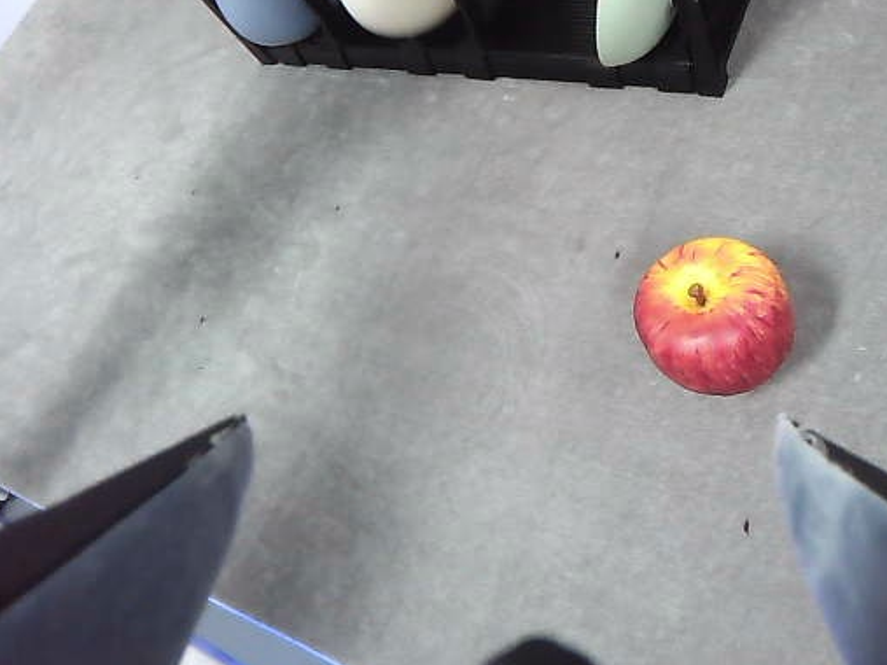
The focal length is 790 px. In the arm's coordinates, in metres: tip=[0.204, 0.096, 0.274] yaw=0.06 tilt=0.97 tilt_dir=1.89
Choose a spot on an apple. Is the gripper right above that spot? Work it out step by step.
Apple: pixel (712, 315)
Spot straight below the gripper: (735, 647)
Gap right in the picture ≈ 0.016 m, ignoring height (the point only appears left of the landing spot because of the viewpoint)
Gap up in the picture ≈ 0.125 m
Picture right, in the arm's axes = (cos(yaw), sin(yaw)) = (cos(0.06), sin(0.06)) = (0.998, 0.060)
Picture up, in the arm's axes = (-sin(yaw), cos(yaw)) = (-0.060, 0.998)
Move = gap right * picture right + gap up * picture up = 0.016 * (0.998, 0.060) + 0.125 * (-0.060, 0.998) = (0.008, 0.126) m
Target = tip + move = (0.204, 0.096) + (0.008, 0.126) = (0.212, 0.222) m
Length of the move = sqrt(0.008^2 + 0.126^2) = 0.126 m
Lined up (within 0.02 m)? 0.126 >= 0.02, so no
